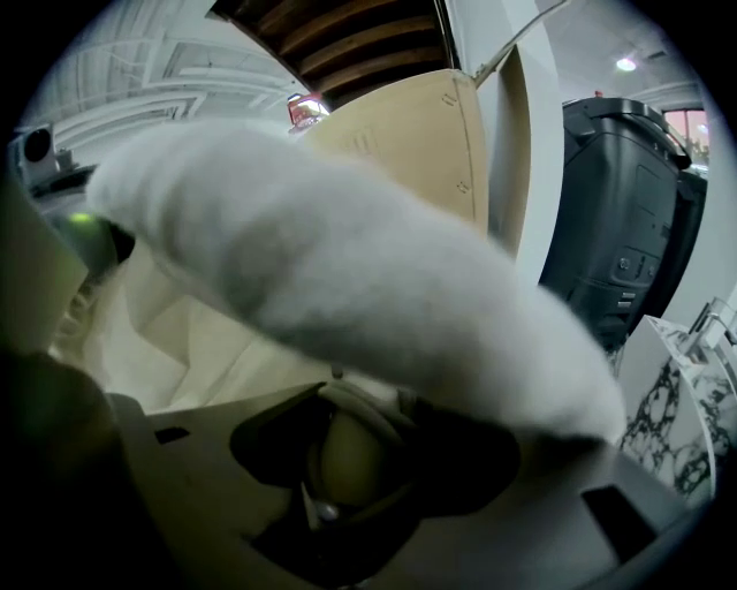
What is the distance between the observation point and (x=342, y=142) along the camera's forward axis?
22.3cm

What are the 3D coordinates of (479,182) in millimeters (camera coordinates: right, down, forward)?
(154, -169, 199)

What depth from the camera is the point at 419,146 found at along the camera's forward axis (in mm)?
193

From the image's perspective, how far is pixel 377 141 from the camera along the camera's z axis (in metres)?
0.206

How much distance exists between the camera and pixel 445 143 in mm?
177

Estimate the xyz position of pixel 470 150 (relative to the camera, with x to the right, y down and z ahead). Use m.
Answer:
(0.132, -0.200, 0.171)

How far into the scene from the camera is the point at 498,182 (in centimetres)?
52.0

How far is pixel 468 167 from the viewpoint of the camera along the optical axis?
0.621ft

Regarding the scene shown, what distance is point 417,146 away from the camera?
0.194 m

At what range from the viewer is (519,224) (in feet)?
1.207

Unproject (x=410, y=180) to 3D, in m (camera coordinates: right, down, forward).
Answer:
(0.059, -0.184, 0.233)

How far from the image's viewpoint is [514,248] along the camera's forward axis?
41.6 cm
